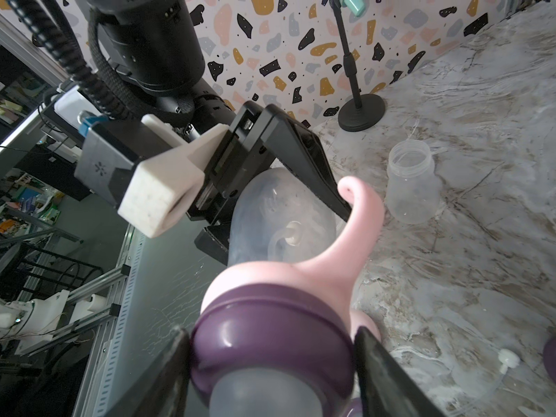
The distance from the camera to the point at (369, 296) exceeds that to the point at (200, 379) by 313mm.
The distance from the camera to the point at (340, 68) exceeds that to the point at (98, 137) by 549mm.
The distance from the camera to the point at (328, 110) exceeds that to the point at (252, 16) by 188mm.
